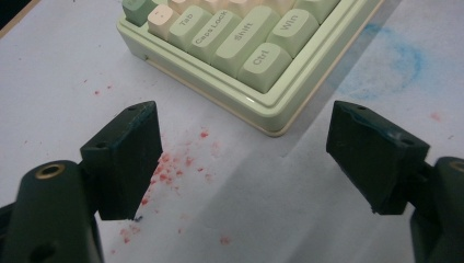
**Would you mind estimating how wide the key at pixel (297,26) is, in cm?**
about 1.7 cm

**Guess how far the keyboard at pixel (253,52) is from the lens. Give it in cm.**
about 12.0 cm

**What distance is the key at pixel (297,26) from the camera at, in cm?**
about 11.2 cm

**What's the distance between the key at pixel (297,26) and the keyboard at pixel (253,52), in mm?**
about 23 mm

